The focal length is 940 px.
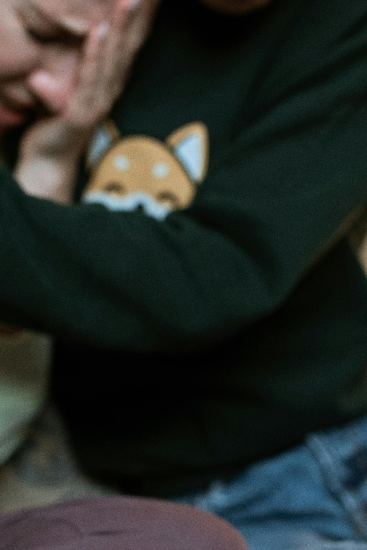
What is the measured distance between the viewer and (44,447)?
1.06 metres

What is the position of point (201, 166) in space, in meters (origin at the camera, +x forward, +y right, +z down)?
(0.97, 0.02, -0.11)

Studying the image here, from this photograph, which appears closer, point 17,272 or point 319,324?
point 17,272

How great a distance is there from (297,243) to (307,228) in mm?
17

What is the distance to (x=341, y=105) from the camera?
2.93 ft

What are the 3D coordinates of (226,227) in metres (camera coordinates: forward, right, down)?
(0.82, 0.04, -0.04)

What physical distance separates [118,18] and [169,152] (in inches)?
5.6

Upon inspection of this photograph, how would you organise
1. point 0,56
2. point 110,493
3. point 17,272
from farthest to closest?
point 110,493 > point 0,56 > point 17,272

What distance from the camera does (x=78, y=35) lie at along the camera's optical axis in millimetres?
901

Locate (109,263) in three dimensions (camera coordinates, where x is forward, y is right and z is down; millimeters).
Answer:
(763, -59, -8)

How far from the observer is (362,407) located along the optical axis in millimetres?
974

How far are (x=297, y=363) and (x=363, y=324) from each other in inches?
3.6

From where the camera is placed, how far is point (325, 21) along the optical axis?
94cm

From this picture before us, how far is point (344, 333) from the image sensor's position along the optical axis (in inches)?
38.6

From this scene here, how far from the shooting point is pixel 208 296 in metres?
0.79

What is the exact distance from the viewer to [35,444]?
41.8 inches

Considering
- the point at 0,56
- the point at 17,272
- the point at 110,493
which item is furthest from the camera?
the point at 110,493

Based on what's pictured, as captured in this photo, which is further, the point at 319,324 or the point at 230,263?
the point at 319,324

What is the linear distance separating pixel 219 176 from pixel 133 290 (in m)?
0.15

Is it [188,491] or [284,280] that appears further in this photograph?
[188,491]

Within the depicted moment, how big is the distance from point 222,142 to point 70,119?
156mm

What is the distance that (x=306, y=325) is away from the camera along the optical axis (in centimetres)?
97

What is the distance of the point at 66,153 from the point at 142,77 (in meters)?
0.14
